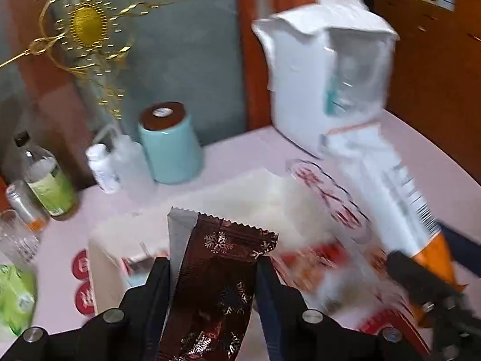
Assuming identical actual sizes, which would cover more pixels: the teal canister or the dark brown snowflake wrapper? the dark brown snowflake wrapper
If each object's y is its pixel distance from the top edge of the image, which is farther from zero, the teal canister or the dark brown snowflake wrapper? the dark brown snowflake wrapper
Consider two claims. First: the teal canister is farther from the lens than the dark brown snowflake wrapper. Second: the dark brown snowflake wrapper is farther from the lens than the teal canister. Which one is correct, the second claim or the first claim? the first claim
